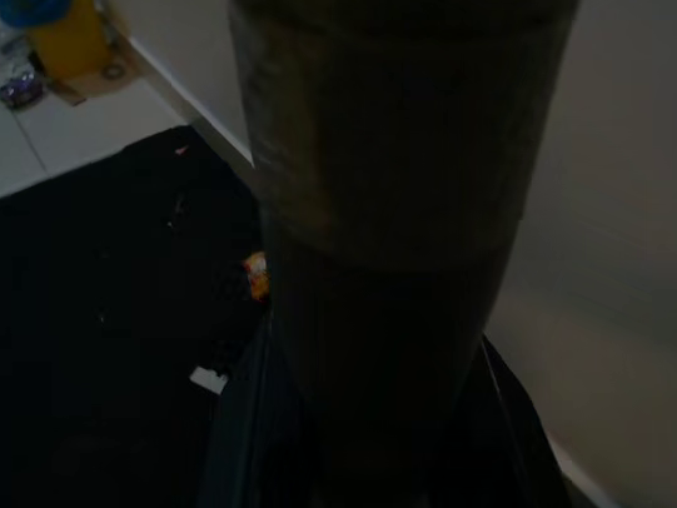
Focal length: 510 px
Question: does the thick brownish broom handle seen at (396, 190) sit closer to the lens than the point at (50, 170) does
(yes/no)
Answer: yes

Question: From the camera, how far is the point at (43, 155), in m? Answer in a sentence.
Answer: From the viewpoint of this photo, the point at (43, 155) is 1.077 m away.

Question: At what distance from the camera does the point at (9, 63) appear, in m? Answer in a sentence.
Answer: The range from the camera to the point at (9, 63) is 1.295 m.

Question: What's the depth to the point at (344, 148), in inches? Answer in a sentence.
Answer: The distance between the lens and the point at (344, 148) is 2.4 in.

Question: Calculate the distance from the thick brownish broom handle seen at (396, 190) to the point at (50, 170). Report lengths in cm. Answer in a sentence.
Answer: Taking depth into account, the thick brownish broom handle seen at (396, 190) and the point at (50, 170) are 117.3 cm apart.

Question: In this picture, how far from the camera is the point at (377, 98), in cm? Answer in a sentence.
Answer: The range from the camera to the point at (377, 98) is 5.6 cm.

